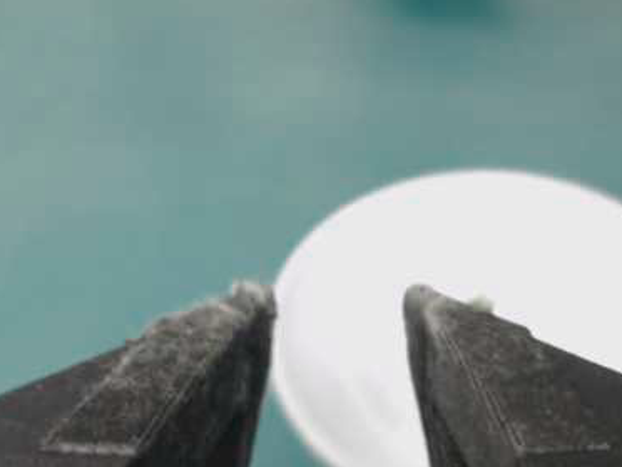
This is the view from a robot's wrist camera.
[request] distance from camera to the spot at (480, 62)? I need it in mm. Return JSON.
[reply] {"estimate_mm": 590}
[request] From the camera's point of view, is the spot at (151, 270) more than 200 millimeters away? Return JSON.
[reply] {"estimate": true}
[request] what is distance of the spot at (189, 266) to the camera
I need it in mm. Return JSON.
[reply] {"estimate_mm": 490}
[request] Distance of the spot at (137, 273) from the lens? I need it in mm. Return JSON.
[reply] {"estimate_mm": 490}
